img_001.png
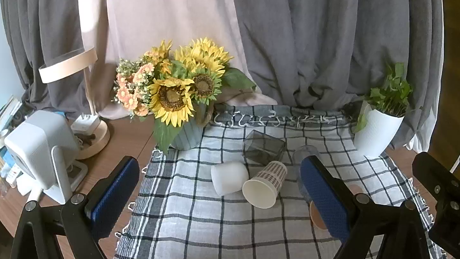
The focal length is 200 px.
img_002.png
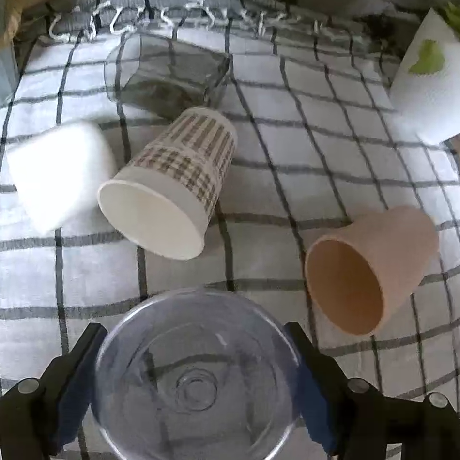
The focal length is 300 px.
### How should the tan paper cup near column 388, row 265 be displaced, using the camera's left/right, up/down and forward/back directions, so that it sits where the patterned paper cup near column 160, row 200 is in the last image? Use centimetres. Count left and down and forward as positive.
(+13.2, -3.5, +0.3)

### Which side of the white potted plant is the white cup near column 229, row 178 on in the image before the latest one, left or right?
left

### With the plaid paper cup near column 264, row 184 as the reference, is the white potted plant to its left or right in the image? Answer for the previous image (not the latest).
right

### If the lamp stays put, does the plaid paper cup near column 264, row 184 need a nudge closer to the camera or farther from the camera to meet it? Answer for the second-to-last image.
farther

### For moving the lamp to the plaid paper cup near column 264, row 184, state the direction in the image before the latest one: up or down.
down

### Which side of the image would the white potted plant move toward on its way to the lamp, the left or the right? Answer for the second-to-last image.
left

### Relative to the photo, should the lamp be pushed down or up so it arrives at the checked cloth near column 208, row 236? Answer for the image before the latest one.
down

